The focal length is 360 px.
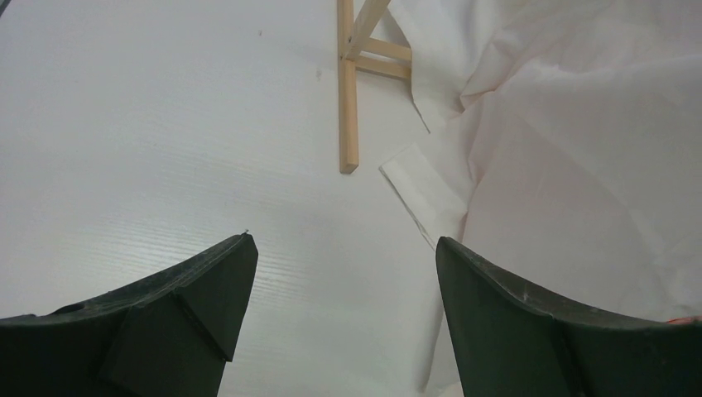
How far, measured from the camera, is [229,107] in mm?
342

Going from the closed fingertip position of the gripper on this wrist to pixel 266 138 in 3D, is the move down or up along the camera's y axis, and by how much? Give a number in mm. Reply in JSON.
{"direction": "up", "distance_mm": 79}

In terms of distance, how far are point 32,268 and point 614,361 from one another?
33.5 cm

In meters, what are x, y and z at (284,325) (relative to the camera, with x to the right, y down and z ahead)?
(-0.061, 0.105, 0.306)

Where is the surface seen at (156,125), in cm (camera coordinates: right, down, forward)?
(-17.5, -6.8, 31.1)

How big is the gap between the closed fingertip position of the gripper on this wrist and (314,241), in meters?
0.191

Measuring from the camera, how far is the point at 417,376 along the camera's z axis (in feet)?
1.111

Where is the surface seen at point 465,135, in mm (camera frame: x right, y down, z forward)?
(130, -80, 426)

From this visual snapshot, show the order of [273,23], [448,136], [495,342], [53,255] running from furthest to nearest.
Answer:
[448,136], [273,23], [53,255], [495,342]

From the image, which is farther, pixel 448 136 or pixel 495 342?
pixel 448 136

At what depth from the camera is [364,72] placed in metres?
0.415

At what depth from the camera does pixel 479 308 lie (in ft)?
0.312

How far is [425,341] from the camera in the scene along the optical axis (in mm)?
352

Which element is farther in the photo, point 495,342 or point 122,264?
point 122,264

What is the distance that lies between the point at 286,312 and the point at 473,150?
26.4 centimetres

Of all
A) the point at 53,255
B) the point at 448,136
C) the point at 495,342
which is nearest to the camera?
the point at 495,342

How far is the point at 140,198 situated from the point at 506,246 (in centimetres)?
33.3

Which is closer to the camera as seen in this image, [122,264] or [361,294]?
[122,264]

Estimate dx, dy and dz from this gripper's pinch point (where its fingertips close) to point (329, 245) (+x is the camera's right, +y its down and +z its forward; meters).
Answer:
(-0.021, 0.024, 0.192)

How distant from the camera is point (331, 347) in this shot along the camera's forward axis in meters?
0.316

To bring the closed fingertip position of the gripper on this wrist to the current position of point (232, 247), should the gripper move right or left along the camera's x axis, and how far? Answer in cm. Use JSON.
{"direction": "left", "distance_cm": 3.8}

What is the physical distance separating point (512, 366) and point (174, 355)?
77mm

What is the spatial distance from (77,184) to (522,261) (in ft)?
1.261

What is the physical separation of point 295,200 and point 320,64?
163 mm

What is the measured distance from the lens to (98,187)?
0.282 m

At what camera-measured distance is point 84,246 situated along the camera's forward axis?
0.877 ft

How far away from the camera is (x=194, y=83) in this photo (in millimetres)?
336
